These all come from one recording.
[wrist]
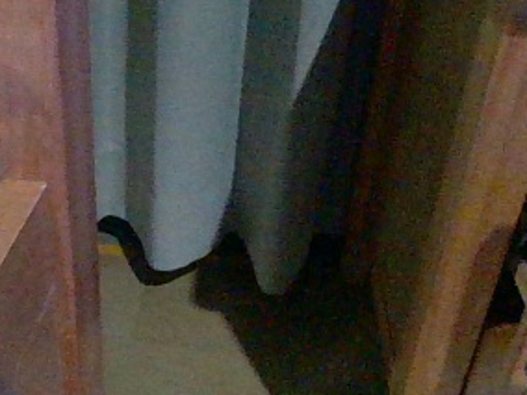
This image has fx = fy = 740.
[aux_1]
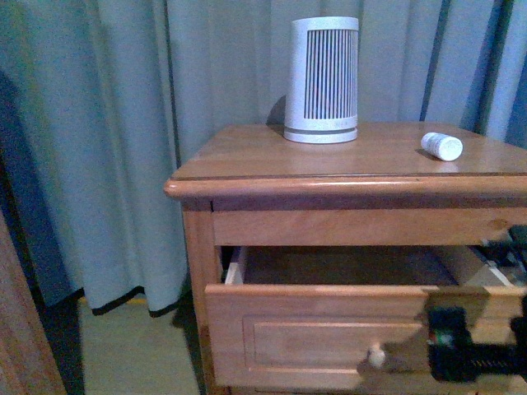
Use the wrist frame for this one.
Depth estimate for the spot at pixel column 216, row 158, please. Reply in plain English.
Somewhere near 84.0 cm.
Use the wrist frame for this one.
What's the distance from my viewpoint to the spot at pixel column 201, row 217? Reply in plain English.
87.9 cm.
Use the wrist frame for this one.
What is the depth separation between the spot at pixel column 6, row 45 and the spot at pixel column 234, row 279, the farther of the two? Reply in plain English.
66.5 cm behind.
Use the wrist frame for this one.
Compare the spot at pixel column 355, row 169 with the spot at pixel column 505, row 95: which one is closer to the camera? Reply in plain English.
It's the spot at pixel column 505, row 95.
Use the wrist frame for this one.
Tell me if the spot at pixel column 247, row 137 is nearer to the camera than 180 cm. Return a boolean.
true
